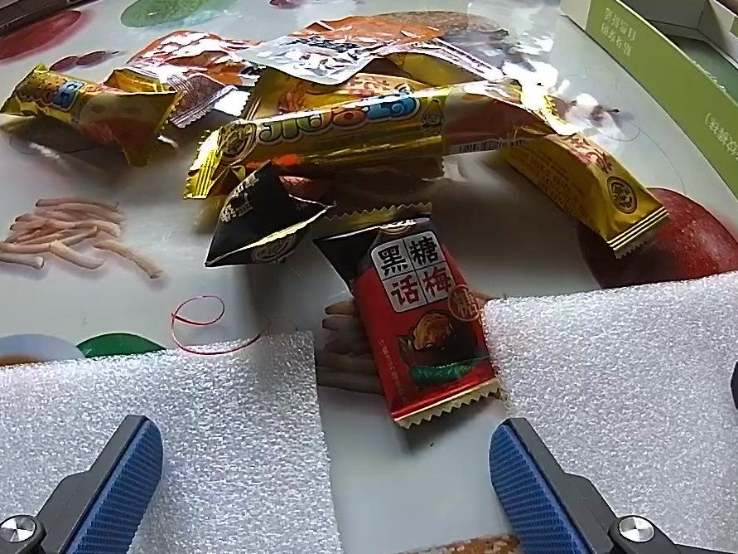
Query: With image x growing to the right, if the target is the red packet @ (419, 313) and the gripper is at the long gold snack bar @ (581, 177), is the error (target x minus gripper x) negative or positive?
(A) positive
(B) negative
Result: B
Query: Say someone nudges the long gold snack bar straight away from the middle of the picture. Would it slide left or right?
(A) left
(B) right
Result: B
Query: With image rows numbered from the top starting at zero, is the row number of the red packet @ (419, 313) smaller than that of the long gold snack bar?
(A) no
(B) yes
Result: A
